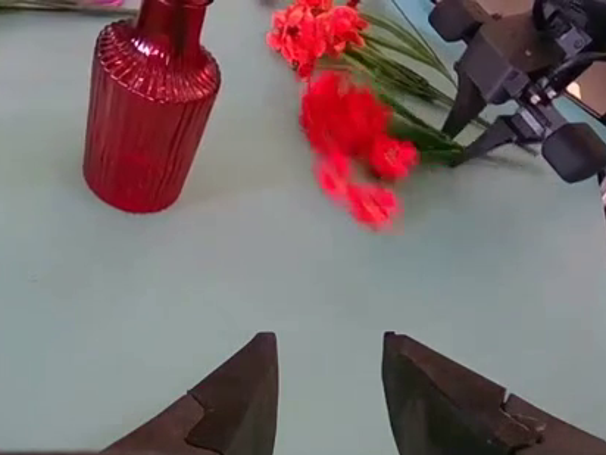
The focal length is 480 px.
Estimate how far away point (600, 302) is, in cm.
42.5
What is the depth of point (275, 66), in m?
0.407
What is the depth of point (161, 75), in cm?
21.3
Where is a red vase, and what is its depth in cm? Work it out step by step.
Location: (155, 71)
Opposite edges: (90, 99), (209, 110)
Span in pixels = sqrt((209 - 90)**2 + (110 - 99)**2) = 120 px
Physical span ~ 5.7 cm
Depth = focal length * physical span / span in pixels = 480 * 5.7 / 120 = 22.8 cm
